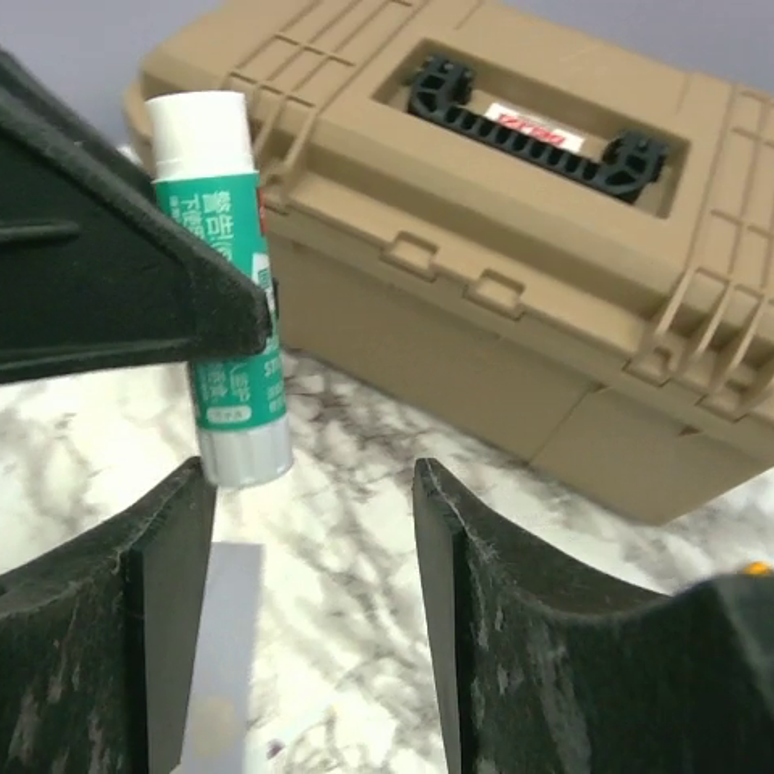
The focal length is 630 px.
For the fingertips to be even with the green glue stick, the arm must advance 2 cm.
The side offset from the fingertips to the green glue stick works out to 2 cm to the left.
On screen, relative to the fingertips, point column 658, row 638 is lower.
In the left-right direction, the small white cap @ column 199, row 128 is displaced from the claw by 2 cm to the left.
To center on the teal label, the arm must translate left.
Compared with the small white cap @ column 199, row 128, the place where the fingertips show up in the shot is lower.
